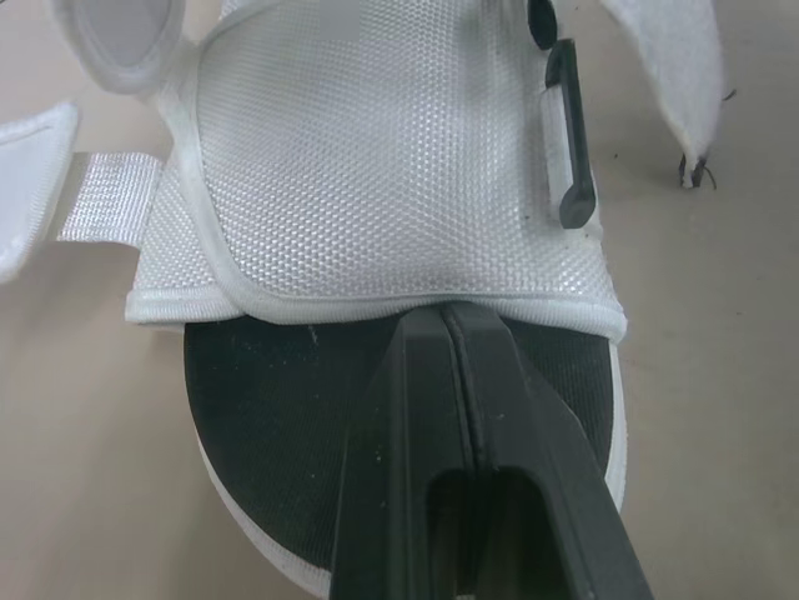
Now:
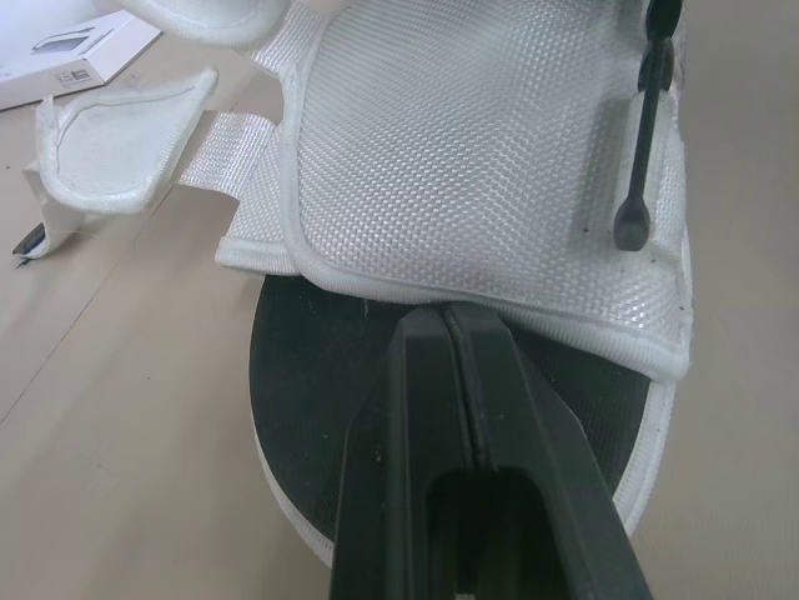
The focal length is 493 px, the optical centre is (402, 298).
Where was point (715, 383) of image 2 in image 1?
hidden
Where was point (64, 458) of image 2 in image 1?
out of view
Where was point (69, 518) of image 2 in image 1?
out of view
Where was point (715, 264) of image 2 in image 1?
hidden
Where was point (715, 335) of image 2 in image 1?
hidden
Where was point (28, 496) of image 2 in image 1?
out of view
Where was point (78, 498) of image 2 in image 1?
out of view
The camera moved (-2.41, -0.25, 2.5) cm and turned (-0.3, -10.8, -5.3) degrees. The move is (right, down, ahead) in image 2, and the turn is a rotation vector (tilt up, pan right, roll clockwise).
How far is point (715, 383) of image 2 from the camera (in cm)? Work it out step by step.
In image 1: hidden, so can't triangulate
Depth ~ 10.3 cm
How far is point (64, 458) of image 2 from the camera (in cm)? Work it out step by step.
In image 1: out of view, so can't triangulate
Depth ~ 16.4 cm
